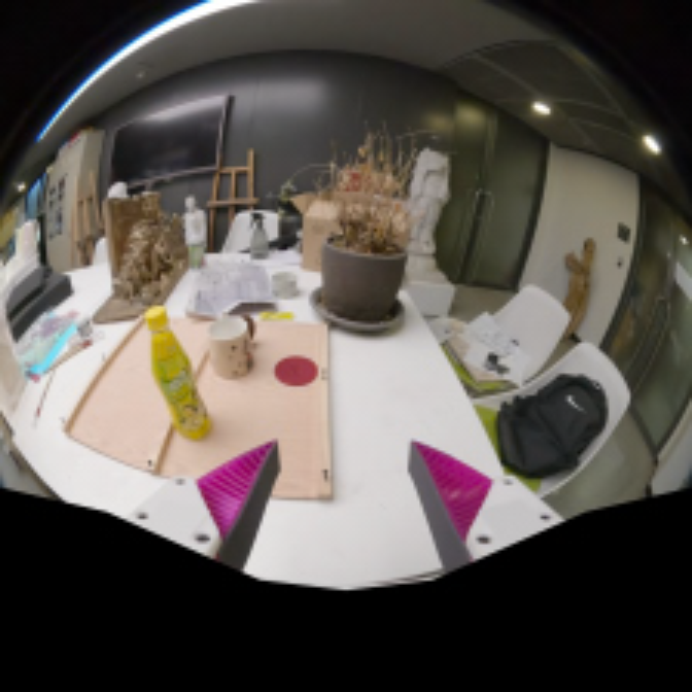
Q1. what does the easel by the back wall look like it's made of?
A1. It looks like it's made of wood.

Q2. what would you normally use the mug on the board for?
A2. A mug is normally used for drinking hot drinks like coffee or tea.

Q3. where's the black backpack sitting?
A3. The backpack is on a white chair at the right.

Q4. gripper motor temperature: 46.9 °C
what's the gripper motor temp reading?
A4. The gripper motor temperature reads 46.9 °C.

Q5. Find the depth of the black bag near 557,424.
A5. 64.3 cm

